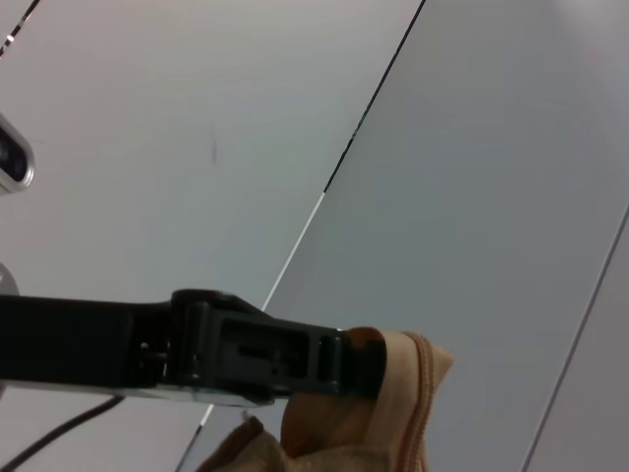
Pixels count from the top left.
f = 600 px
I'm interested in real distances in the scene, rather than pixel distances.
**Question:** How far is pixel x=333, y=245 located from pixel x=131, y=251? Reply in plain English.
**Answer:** Pixel x=333, y=245 and pixel x=131, y=251 are 9 in apart.

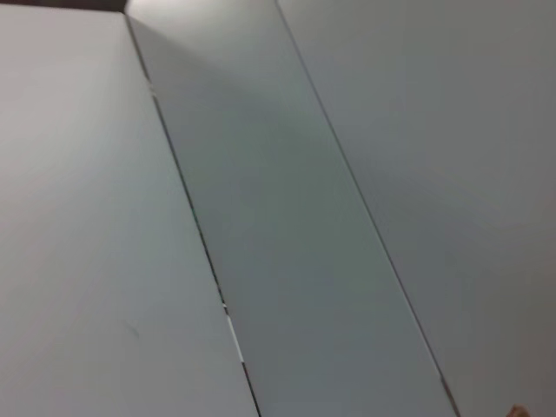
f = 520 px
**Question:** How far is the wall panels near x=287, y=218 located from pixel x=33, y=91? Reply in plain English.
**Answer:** The wall panels near x=287, y=218 and pixel x=33, y=91 are 21 in apart.

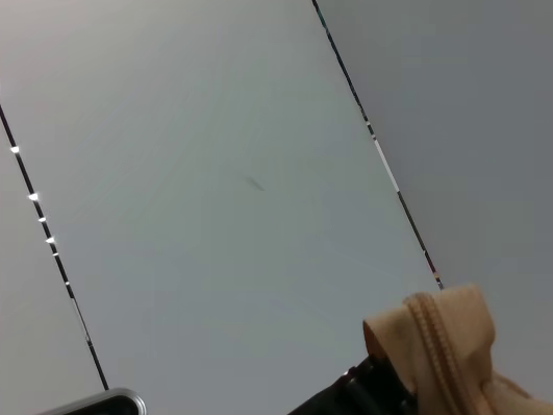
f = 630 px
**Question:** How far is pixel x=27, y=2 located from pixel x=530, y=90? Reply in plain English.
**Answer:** Pixel x=27, y=2 and pixel x=530, y=90 are 22 in apart.

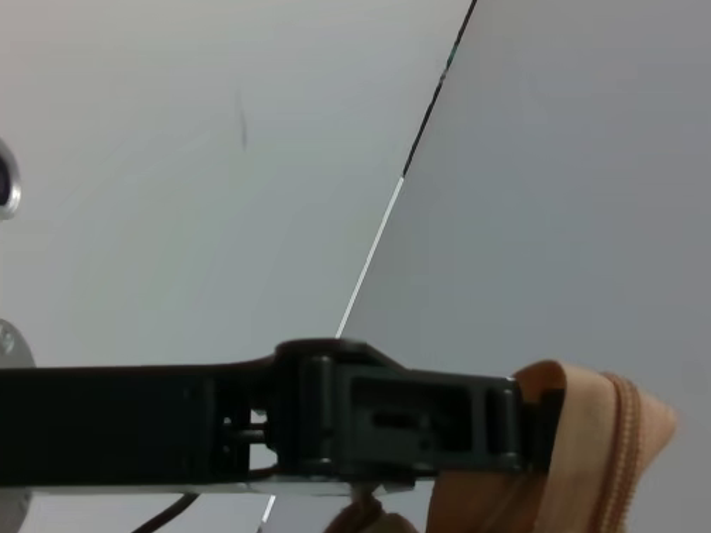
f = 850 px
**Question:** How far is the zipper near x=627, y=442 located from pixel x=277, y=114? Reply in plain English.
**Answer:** The zipper near x=627, y=442 and pixel x=277, y=114 are 23 in apart.

